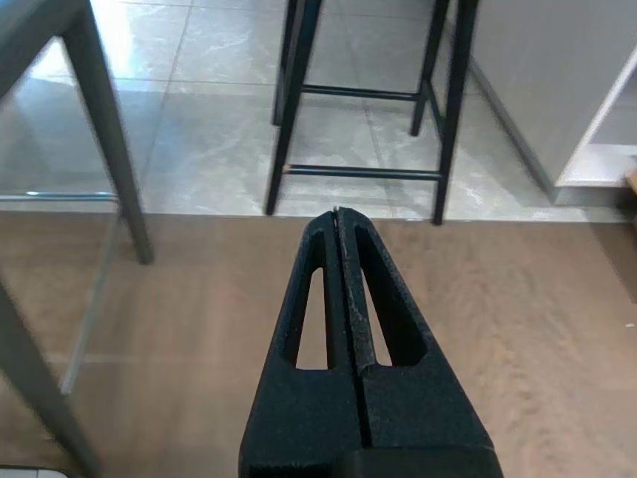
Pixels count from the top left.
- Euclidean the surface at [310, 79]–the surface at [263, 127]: 12.9 inches
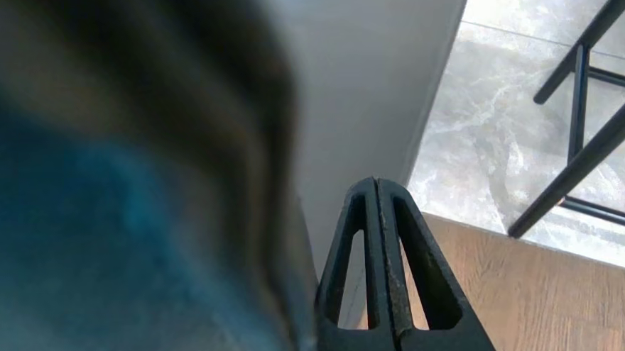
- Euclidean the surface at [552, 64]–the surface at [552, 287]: 24.0 inches
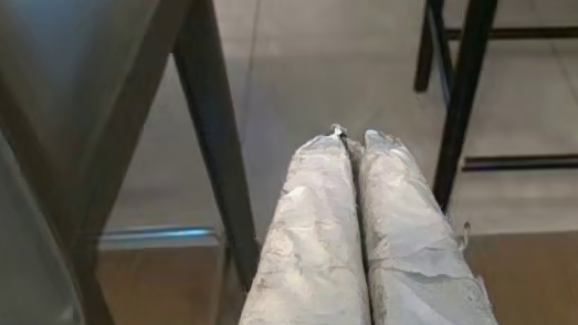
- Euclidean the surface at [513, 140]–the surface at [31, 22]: 37.5 inches
